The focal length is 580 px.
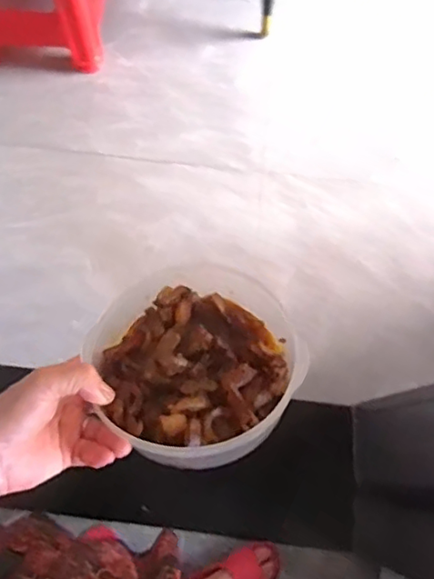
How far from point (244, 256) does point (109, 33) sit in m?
0.890

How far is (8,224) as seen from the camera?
1502 millimetres

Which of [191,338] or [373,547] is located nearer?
[191,338]

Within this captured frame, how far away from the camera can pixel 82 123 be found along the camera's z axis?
1.623m

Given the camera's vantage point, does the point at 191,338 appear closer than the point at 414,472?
Yes

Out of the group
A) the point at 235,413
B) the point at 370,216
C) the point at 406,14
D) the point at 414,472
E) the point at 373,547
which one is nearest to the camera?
the point at 235,413

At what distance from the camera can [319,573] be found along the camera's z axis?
1.443 meters

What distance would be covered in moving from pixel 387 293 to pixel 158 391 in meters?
1.171

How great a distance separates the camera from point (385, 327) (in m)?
1.550

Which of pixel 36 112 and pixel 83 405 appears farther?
pixel 36 112

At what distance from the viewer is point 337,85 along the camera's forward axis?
1786 millimetres

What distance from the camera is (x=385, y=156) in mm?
1725

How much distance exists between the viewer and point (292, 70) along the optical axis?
175.5 cm

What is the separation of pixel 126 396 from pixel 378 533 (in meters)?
1.007

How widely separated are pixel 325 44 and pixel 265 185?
57.4 cm

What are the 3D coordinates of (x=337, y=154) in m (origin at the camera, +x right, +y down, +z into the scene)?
(0.354, -0.403, 1.713)

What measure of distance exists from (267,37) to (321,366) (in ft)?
3.290

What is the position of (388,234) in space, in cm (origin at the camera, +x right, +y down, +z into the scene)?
(48.6, -15.8, 167.9)

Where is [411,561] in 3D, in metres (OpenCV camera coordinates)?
(0.366, 0.513, 1.190)

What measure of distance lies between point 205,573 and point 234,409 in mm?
1004

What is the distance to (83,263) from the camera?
1.524 meters

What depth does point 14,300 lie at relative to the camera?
150.2 cm

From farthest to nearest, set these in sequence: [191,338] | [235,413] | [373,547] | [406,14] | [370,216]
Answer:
[406,14]
[370,216]
[373,547]
[191,338]
[235,413]
